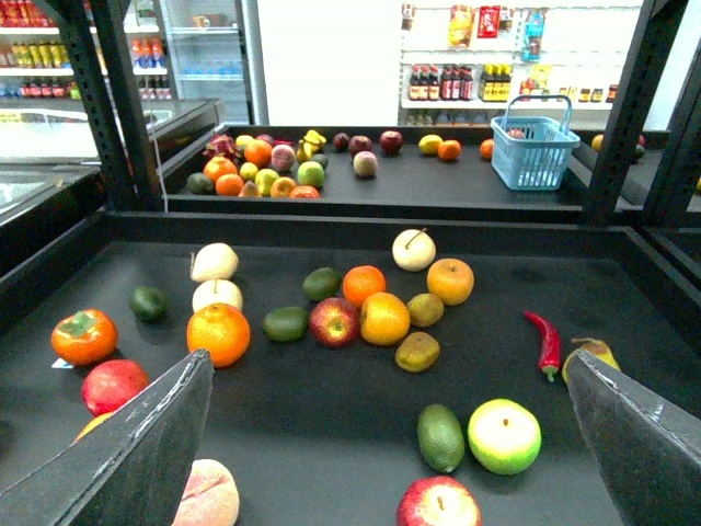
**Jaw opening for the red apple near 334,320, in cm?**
~7.9 centimetres

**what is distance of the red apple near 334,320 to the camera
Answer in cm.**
~69.0 centimetres

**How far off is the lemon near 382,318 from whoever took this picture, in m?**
~0.693 metres

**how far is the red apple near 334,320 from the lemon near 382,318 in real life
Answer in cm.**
~7.6 centimetres

